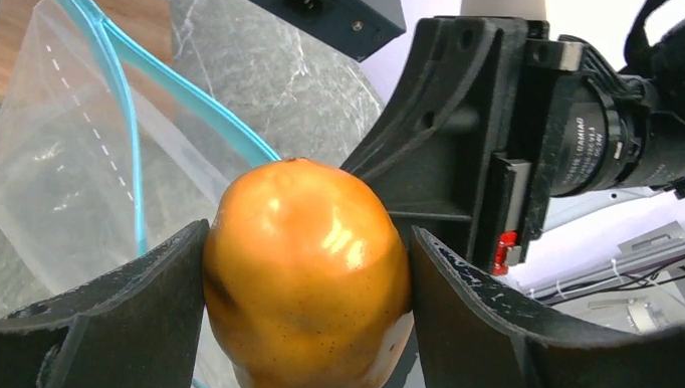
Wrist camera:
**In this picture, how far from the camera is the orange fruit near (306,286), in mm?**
Depth: 111 mm.

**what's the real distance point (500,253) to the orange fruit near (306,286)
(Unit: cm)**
It comes to 9.8 cm.

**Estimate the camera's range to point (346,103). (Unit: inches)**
Maybe 30.8 in.

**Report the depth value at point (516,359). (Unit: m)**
Around 0.061 m.

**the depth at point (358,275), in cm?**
Close to 11.5 cm.

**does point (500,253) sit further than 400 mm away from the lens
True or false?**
false

